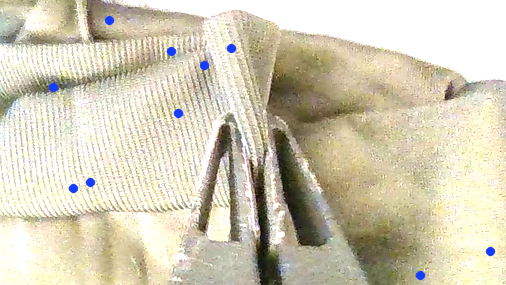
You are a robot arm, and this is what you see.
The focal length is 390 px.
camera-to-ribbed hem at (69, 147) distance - 0.135 metres
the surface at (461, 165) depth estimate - 0.124 metres
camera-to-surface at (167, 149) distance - 0.132 metres
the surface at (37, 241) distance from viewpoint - 0.146 metres
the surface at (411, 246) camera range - 0.128 metres
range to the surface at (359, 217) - 0.132 metres
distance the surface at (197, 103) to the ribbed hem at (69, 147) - 0.050 metres
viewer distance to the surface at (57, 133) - 0.136 metres
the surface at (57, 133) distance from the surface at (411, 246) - 0.127 metres
